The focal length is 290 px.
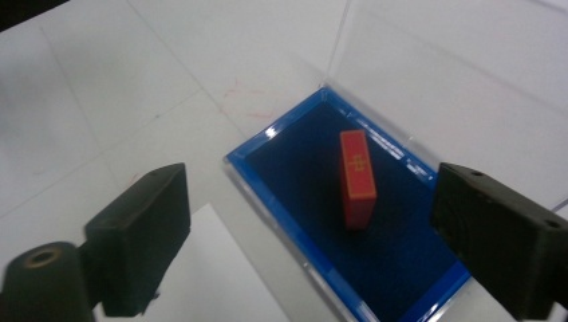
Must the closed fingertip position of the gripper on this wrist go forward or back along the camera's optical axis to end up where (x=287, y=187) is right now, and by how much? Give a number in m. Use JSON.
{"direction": "forward", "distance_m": 0.053}

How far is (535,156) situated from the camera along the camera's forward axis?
170 mm

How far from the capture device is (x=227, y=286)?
0.159m

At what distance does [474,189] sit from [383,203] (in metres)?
0.078

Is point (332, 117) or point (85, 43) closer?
point (332, 117)

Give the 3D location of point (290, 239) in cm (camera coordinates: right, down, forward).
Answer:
(0.3, 4.1, 15.2)

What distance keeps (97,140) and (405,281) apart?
23.5 centimetres

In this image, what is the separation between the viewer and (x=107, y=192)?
0.663 feet

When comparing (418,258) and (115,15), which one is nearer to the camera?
(418,258)

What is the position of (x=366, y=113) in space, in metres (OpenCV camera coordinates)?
(0.058, -0.033, 0.202)

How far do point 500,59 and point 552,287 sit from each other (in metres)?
0.203

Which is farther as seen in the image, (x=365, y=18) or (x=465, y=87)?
(x=365, y=18)

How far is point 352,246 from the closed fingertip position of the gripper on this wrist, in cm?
5.4

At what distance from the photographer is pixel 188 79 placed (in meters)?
0.246

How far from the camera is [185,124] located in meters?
0.222

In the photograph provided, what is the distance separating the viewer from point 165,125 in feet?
0.736

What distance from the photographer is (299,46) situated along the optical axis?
0.806ft

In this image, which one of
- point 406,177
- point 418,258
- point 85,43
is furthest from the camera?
point 85,43

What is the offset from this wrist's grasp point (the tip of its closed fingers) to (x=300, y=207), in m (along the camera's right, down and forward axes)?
(0.001, 0.019, 0.046)

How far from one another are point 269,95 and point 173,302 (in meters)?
0.151

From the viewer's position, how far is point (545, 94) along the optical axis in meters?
0.189

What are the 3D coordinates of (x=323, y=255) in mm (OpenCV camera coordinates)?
(20, 47, 144)

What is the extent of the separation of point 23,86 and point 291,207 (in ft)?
0.960

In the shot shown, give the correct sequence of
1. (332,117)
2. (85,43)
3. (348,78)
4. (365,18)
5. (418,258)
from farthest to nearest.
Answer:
1. (85,43)
2. (365,18)
3. (348,78)
4. (332,117)
5. (418,258)

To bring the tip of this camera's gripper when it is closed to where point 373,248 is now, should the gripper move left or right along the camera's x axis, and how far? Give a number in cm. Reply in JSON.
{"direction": "right", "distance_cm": 3.5}

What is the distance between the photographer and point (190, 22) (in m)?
0.285

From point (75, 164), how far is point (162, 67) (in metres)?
0.106
